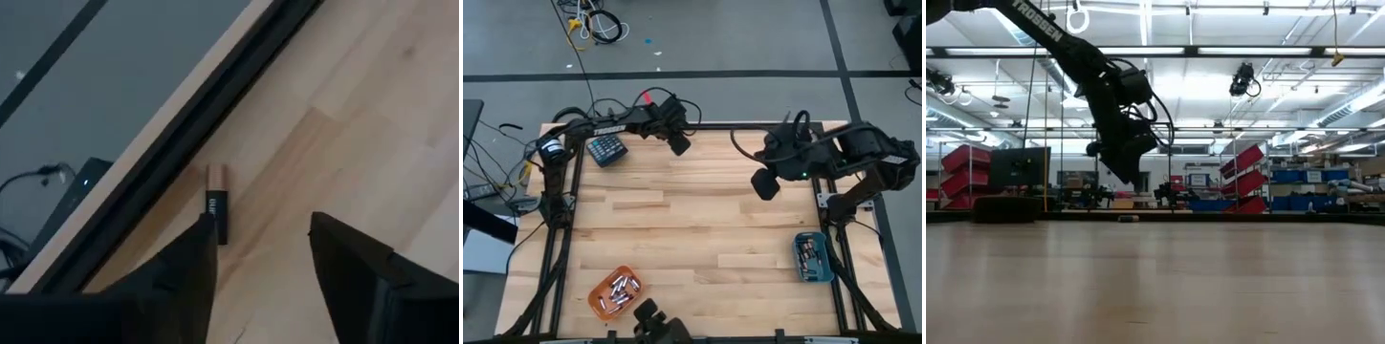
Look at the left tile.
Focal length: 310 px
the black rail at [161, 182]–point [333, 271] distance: 0.129 metres.
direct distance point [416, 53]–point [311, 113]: 0.074 metres.
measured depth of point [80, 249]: 0.184 metres.
